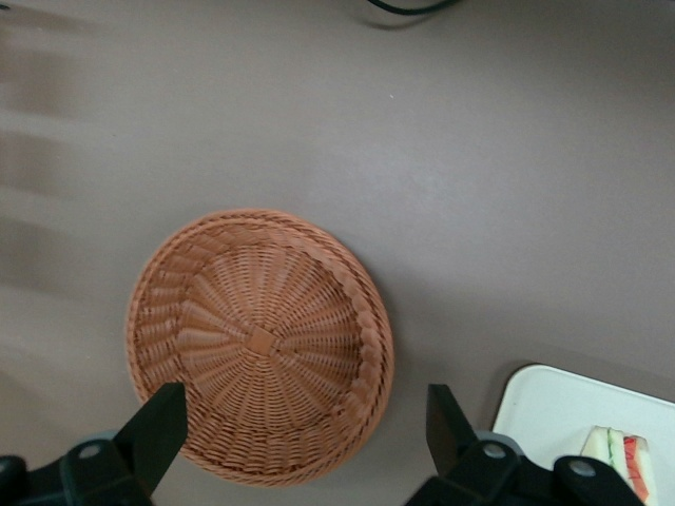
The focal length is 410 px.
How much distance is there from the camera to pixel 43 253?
52.0 cm

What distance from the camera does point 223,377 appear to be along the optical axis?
0.471 meters

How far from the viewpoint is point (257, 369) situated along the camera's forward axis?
0.461 m

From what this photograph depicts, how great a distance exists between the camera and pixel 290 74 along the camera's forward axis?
17.58 inches

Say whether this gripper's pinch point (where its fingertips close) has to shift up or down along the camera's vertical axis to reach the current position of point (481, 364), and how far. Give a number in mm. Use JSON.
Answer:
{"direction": "down", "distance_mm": 59}

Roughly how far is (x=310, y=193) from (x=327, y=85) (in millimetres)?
117

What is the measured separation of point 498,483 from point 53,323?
1.952ft

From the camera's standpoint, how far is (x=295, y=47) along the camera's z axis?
0.444 metres

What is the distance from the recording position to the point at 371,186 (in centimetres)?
43.9

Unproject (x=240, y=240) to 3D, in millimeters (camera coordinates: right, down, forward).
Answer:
(-108, -19, 446)

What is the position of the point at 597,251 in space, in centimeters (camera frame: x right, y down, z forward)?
(25.5, -0.7, 40.4)

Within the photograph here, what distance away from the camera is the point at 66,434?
53.3cm

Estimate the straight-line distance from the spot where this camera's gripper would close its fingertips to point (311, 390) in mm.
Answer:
303

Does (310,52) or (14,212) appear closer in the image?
(310,52)

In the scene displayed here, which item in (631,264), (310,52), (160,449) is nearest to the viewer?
(160,449)

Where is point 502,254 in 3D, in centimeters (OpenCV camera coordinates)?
(16.7, -0.4, 42.0)

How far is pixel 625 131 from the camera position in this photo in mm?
392

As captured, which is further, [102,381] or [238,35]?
[102,381]

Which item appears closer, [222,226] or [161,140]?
[222,226]

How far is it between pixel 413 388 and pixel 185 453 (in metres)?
0.257

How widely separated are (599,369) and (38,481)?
0.461 meters

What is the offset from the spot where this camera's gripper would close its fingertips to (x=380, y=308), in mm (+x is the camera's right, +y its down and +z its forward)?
(50, -5, 223)

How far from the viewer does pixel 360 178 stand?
440mm

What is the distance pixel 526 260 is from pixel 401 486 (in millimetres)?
284

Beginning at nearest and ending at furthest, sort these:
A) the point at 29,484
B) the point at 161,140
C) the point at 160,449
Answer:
the point at 29,484 < the point at 160,449 < the point at 161,140

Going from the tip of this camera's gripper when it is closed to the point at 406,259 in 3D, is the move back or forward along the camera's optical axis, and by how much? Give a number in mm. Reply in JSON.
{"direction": "forward", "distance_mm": 274}
